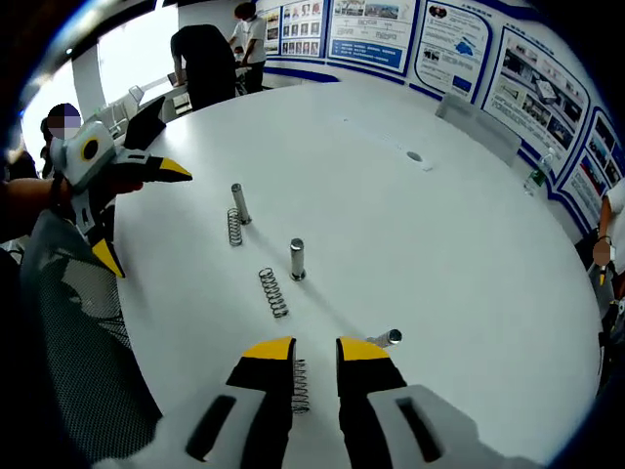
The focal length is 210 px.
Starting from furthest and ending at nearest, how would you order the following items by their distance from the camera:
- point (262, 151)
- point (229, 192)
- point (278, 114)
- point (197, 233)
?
point (278, 114) → point (262, 151) → point (229, 192) → point (197, 233)

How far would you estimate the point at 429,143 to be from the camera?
46.4cm

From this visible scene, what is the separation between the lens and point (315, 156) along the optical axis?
35.2cm

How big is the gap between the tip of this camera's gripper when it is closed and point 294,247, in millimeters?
73

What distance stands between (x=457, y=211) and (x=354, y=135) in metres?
0.279

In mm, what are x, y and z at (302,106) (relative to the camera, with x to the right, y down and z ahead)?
(-43, -408, 530)

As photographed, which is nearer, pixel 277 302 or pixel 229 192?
pixel 277 302

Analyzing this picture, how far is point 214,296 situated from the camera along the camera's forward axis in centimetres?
19.2

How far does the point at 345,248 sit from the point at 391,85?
91.55 inches

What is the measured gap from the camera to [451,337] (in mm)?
176

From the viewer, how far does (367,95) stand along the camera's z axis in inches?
28.31

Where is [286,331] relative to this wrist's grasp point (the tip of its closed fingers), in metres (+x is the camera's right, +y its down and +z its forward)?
(-0.032, 0.023, 0.053)

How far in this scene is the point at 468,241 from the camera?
0.857 feet

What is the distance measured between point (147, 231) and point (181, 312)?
153 mm

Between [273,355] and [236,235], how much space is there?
180 millimetres

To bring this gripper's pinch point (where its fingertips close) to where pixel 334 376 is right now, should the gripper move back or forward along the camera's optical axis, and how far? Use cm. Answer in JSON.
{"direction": "forward", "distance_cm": 3.0}

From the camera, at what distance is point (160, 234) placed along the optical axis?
23.2cm

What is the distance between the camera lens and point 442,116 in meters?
0.690

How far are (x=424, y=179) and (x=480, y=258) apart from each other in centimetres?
18.4

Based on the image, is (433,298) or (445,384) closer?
(445,384)

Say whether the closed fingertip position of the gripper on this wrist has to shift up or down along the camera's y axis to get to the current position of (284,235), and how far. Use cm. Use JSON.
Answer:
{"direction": "up", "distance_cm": 6.8}

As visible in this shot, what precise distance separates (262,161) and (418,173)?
29.6 cm

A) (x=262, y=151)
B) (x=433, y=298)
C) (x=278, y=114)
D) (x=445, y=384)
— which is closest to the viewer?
(x=445, y=384)

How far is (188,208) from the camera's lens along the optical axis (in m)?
0.262

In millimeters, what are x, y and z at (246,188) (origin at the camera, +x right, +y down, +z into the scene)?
(-105, -80, 291)

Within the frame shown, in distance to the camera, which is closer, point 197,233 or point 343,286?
point 343,286

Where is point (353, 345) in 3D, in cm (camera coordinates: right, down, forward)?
(1.8, 5.2, 9.3)
